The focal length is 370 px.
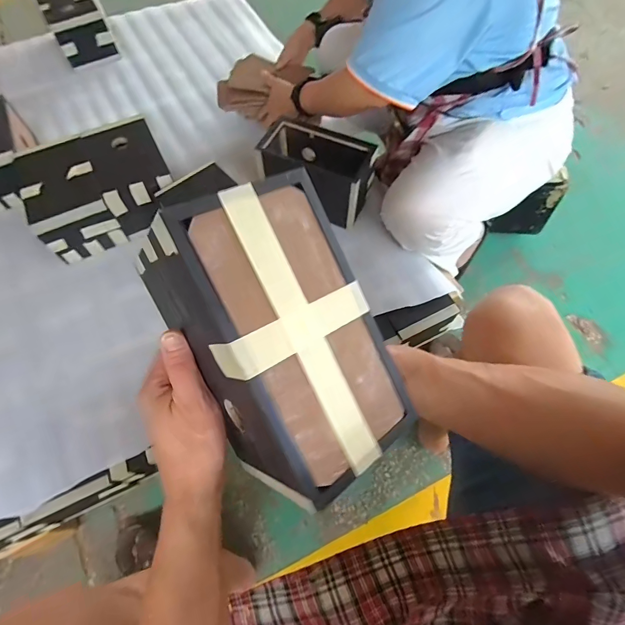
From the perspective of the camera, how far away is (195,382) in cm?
30.1

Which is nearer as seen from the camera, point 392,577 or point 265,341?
point 265,341

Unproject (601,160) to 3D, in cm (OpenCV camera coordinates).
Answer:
(112.5, -59.2, 143.5)

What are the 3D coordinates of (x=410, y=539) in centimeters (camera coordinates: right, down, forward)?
(11.8, 27.1, 44.0)

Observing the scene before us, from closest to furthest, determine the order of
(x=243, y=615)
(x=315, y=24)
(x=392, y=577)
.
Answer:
1. (x=243, y=615)
2. (x=392, y=577)
3. (x=315, y=24)

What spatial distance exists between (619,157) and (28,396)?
1958 millimetres

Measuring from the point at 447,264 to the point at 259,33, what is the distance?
96.7 centimetres

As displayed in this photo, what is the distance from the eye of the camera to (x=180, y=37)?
1179mm

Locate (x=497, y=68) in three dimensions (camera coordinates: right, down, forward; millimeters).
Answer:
(334, -440, 665)

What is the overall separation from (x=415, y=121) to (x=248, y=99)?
40.7 centimetres

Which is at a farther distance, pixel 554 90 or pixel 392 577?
pixel 554 90

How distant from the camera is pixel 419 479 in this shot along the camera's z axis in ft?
2.69

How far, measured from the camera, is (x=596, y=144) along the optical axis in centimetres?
142.4

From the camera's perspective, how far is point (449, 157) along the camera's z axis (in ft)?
2.30

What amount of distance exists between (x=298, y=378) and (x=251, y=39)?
4.335 feet

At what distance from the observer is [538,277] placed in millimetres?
1166

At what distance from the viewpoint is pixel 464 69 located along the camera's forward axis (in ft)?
2.16

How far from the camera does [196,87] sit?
105.3cm

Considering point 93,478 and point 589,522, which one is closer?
point 589,522

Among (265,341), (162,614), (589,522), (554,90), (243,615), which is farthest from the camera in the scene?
(554,90)

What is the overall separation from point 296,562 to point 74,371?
0.57m

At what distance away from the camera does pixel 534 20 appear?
582 mm

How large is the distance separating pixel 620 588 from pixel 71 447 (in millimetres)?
724
